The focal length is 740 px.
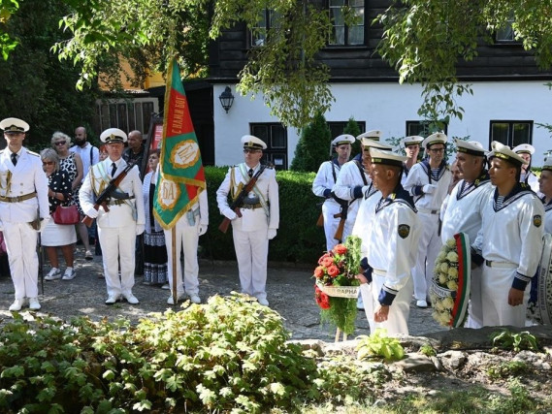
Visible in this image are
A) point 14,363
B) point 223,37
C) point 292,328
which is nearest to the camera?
point 14,363

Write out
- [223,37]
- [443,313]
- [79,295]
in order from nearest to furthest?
[443,313], [79,295], [223,37]

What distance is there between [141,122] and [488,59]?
11134mm

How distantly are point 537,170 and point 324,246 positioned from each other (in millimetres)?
4427

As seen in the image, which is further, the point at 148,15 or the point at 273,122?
the point at 273,122

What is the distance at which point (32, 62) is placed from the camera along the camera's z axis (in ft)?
49.6

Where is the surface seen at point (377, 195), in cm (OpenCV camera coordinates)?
(83, -10, 603)

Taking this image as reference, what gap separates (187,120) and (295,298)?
2.78 meters

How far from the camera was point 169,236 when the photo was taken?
32.2 ft

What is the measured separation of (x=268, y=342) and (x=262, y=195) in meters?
5.20

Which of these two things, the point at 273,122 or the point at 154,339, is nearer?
the point at 154,339

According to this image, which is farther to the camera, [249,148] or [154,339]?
[249,148]

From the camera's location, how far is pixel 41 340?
15.1 feet

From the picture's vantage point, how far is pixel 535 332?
5660 millimetres

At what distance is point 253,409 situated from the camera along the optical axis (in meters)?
4.17

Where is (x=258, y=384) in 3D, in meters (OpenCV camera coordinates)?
(-0.11, 1.08, 4.47)

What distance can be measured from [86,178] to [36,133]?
868cm

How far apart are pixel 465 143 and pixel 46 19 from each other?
10.5m

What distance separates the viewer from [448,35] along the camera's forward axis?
6.98 m

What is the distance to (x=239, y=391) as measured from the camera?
4387 mm

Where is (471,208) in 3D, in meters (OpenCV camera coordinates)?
(1.72, 0.02, 6.45)

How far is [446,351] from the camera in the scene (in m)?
5.42

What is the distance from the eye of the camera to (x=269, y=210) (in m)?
9.72
